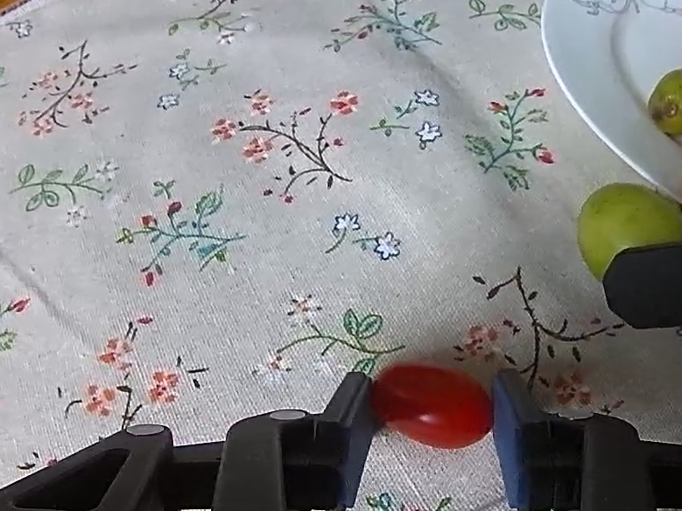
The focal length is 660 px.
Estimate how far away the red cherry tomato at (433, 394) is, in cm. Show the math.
True span ~ 2.0 cm
Edge pixels: (425, 444), (439, 367)
Span in pixels = sqrt((439 - 425)**2 + (444 - 367)**2) = 78 px
Depth = focal length * true span / span in pixels = 660 * 2.0 / 78 = 16.9 cm
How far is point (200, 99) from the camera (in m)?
0.24
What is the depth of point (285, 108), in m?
0.24
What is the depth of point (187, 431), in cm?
16.3
